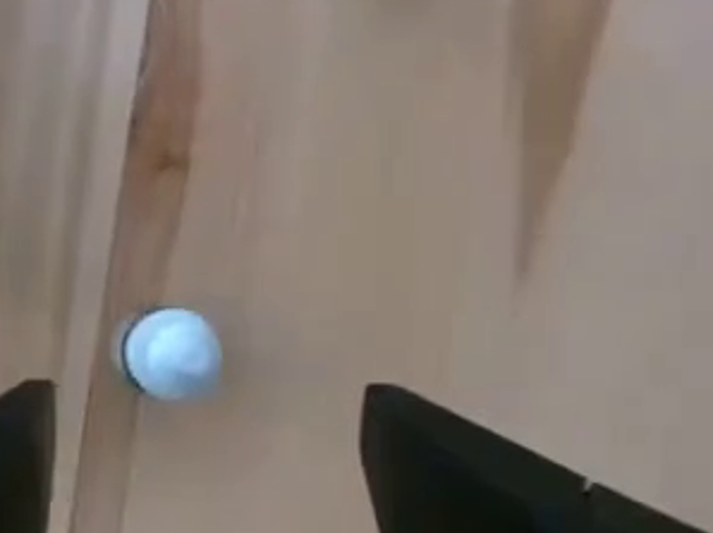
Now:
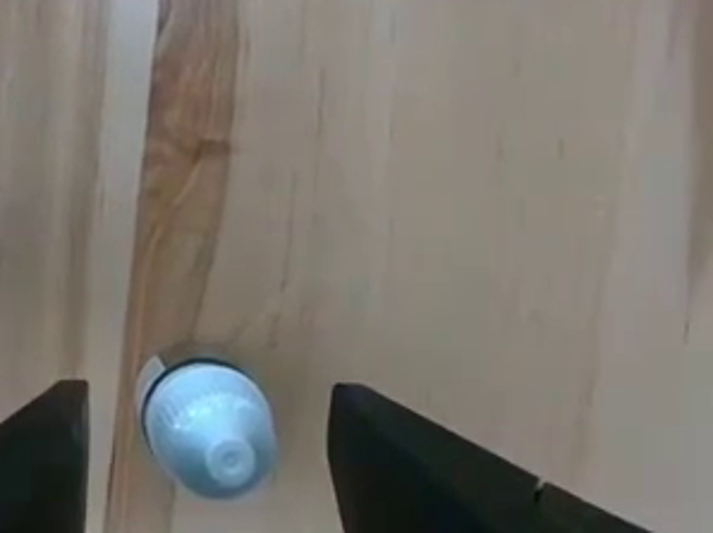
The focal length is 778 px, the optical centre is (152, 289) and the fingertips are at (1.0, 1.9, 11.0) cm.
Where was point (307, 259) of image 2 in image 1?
[243, 249]
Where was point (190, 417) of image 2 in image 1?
[166, 338]
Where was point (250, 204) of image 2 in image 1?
[202, 204]
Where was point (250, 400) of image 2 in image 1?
[204, 332]
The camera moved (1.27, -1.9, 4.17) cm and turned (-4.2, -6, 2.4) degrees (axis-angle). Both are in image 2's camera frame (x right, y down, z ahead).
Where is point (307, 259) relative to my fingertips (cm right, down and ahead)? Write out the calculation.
In image 1: (243, 249)
Lens distortion: small
With the camera's turn undone = (243, 249) rotated by (4.2, 6, -2.4) degrees = (325, 185)
Shift in y = 185 - 259 = -74 px
Pixels from centre = 185 - 289 = -104 px
Depth = (focal length * move down - pixels from centre * move ahead) / shift = (778 * (-1.9) - (-104) * 4.17) / (-74) = (-1478.2 - (-433.68)) / (-74) = -1044.52 / (-74) = 14.1 cm
Right of the camera = (x - centre x) * depth / focal length = (307 - 152) * 14.1 / 778 = 2.8 cm
Down from the camera = (y - centre y) * depth / focal length = (259 - 289) * 14.1 / 778 = -0.5 cm
Offset = (right, down, depth) - fingertips = (2.8, -0.5, 14.1) - (1.0, 1.9, 11.0) = (1.8, -2.4, 3.1) cm
Between the fingers? no
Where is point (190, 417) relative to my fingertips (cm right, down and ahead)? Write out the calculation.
In image 1: (166, 338)
Lens distortion: small
With the camera's turn undone = (166, 338) rotated by (4.2, 6, -2.4) degrees = (249, 279)
Shift in y = 279 - 417 = -138 px
Pixels from centre = 279 - 289 = -10 px
Depth = (focal length * move down - pixels from centre * move ahead) / shift = (778 * (-1.9) - (-10) * 4.17) / (-138) = (-1478.2 - (-41.7)) / (-138) = -1436.5 / (-138) = 10.4 cm
Right of the camera = (x - centre x) * depth / focal length = (190 - 152) * 10.4 / 778 = 0.5 cm
Down from the camera = (y - centre y) * depth / focal length = (417 - 289) * 10.4 / 778 = 1.7 cm
Offset = (right, down, depth) - fingertips = (0.5, 1.7, 10.4) - (1.0, 1.9, 11.0) = (-0.5, -0.2, -0.6) cm
Between the fingers? yes
